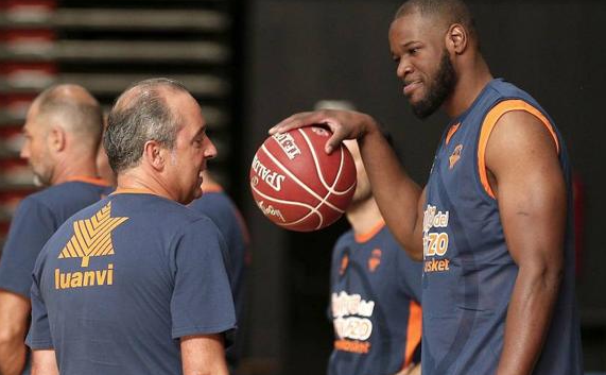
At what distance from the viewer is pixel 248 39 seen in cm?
1897

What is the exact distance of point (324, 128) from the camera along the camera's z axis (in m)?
7.78

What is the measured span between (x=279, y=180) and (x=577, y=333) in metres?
1.31

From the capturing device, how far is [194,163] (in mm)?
6567

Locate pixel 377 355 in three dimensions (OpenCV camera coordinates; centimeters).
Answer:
(28, 64, 878)

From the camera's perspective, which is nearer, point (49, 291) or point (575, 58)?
point (49, 291)

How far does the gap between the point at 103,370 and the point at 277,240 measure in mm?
12348

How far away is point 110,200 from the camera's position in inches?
257

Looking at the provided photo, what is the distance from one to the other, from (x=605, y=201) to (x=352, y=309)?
9510 mm

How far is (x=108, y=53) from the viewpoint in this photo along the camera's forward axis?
63.2ft

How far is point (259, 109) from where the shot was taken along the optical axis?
60.8 feet

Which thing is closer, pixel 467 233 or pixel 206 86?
pixel 467 233

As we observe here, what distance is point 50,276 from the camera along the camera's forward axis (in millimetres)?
6523

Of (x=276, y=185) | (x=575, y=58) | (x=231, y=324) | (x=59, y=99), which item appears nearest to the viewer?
(x=231, y=324)

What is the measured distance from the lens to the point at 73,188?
9.08m

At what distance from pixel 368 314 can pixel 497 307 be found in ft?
7.67

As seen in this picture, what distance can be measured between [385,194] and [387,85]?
10.5 meters

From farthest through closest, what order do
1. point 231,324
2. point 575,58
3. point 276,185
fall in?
point 575,58
point 276,185
point 231,324

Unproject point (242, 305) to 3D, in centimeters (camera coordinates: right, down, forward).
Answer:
(-29, 57, 1117)

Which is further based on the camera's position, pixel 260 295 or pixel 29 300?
pixel 260 295

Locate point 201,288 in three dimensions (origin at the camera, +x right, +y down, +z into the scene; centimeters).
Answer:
(-27, 27, 610)

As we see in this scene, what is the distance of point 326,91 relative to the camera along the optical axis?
18.5 meters

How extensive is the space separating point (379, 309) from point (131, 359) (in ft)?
9.00
